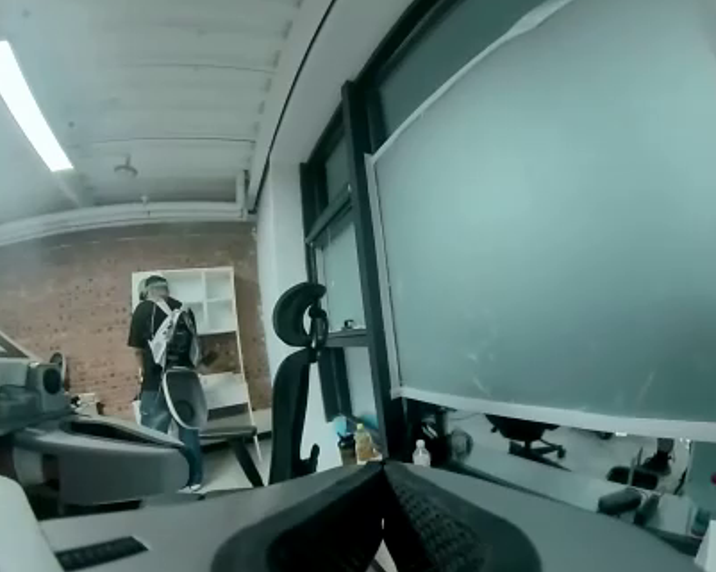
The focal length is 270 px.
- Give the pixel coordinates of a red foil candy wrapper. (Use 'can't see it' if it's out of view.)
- can't see it
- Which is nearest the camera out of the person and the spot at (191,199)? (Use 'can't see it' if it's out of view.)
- The person
